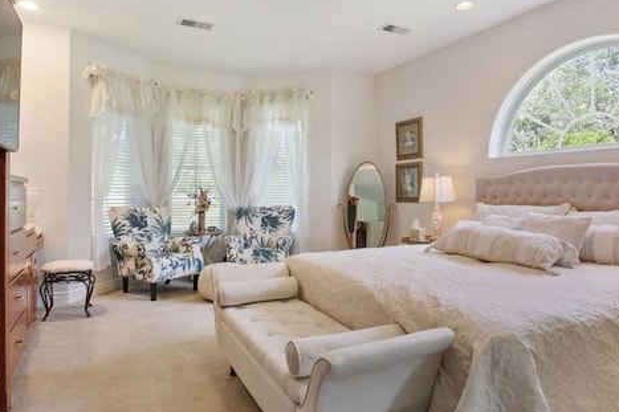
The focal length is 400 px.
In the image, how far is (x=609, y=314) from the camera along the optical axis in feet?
5.32

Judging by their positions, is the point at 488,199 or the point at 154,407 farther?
the point at 488,199

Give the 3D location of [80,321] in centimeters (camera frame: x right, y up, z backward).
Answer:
(-197, -99, -346)

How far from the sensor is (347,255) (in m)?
2.87

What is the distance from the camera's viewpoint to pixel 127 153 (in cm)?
453

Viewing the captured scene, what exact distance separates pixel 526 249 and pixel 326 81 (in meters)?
3.60

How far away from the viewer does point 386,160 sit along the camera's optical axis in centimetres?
535

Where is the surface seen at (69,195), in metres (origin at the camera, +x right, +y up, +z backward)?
(-2.39, 0.11, -3.95)

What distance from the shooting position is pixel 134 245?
13.5 ft

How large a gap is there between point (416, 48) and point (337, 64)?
104 centimetres

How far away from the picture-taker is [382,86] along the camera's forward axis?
5.39 metres

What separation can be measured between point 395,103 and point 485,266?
3.21m

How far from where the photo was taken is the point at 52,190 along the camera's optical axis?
3878 mm

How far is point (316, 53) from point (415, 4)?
1.50 meters

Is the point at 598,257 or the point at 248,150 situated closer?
the point at 598,257

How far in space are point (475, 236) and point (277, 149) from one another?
313cm

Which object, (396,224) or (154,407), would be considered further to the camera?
(396,224)

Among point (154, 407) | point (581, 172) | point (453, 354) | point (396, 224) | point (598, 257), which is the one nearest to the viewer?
point (453, 354)

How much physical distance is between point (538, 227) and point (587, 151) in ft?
3.25

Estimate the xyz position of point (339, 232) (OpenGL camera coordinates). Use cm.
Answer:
(41, -35, -534)

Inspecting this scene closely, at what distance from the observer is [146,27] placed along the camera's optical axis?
12.5 feet

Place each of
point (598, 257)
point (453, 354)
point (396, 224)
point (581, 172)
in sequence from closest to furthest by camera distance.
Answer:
point (453, 354), point (598, 257), point (581, 172), point (396, 224)

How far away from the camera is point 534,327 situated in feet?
4.76
